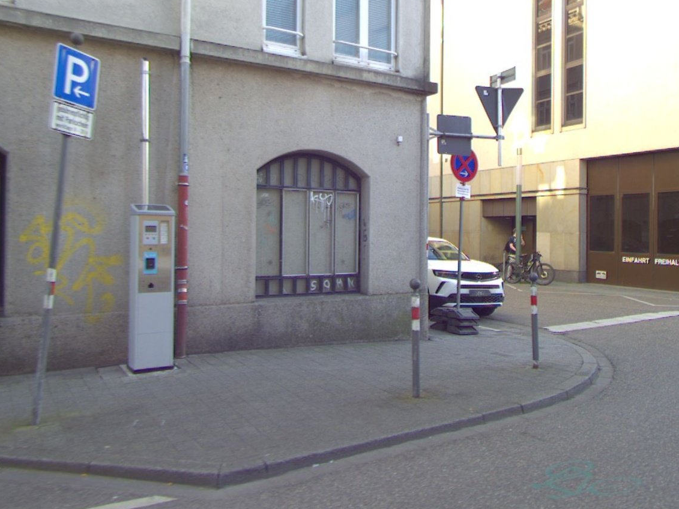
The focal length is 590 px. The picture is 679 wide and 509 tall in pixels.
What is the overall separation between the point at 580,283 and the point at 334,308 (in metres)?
12.0

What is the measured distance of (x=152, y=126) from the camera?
21.9 feet

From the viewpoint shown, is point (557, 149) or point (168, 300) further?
point (557, 149)

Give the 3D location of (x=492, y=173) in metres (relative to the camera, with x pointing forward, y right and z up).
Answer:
(23.62, 6.13, 3.13)

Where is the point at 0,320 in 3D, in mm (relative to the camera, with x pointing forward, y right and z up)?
(5981, -3408, -638)

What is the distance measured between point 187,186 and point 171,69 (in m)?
1.32

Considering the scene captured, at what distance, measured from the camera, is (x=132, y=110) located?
655 centimetres

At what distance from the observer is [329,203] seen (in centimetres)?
816

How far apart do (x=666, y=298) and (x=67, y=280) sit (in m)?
12.7

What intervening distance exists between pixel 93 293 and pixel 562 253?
1771cm

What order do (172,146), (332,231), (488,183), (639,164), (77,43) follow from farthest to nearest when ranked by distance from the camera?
(488,183) > (639,164) > (332,231) > (172,146) > (77,43)

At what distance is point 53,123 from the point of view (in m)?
4.60

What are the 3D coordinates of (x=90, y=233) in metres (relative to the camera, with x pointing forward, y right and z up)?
(6.39, -2.69, 0.22)

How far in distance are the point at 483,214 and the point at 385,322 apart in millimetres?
17345

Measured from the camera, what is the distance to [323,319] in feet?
26.1

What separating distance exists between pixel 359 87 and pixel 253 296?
312cm

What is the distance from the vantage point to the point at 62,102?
4.65m

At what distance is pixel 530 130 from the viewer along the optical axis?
2177 centimetres

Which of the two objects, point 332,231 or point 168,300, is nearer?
point 168,300

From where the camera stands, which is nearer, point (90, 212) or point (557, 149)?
point (90, 212)

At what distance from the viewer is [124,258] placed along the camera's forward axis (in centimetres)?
660

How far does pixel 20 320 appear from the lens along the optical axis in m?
6.07

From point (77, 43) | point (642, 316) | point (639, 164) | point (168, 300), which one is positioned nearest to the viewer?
point (77, 43)
